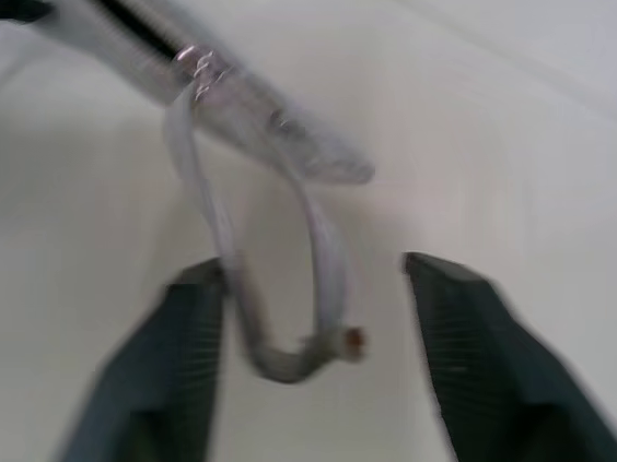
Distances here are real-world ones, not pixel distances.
How far are pixel (528,341) and pixel (485,328) from each other?
0.007 meters
How far is pixel (596,416) to pixel (446,273)?
0.032 meters
How distant is pixel (120,359) from pixel (440,265)?
0.063 meters
